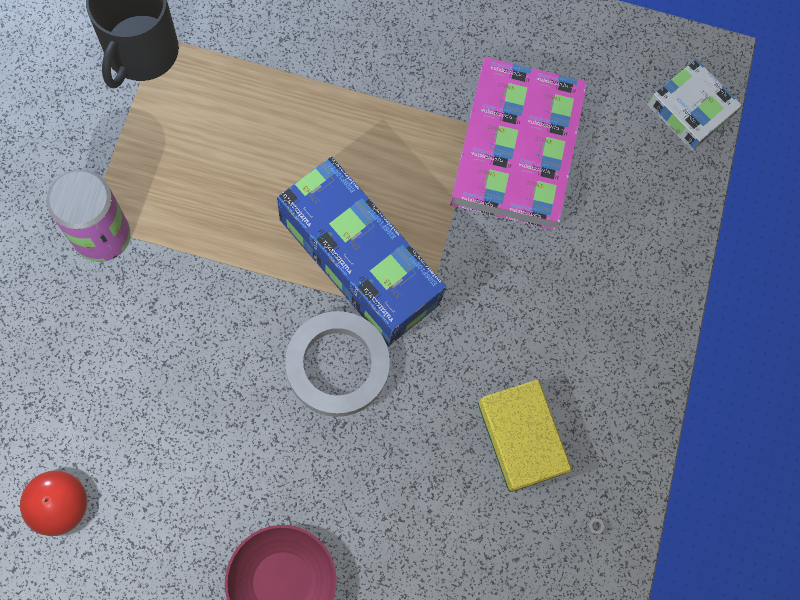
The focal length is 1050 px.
distance the can at (88,215) to the sponge at (524,435) (centimeters)	51.8
the spot at pixel (208,339) depth estimate (centimeters)	118.8
est. distance the book at (519,144) to the mug at (135,49) (centimeters)	45.4
the mug at (135,49) depth estimate (centimeters)	119.2
depth at the sponge at (524,435) (centimeters)	115.1
the spot at pixel (382,276)–the spot at pixel (208,339) distance (centimeters)	21.4
the spot at pixel (404,558) z-depth (centimeters)	113.9
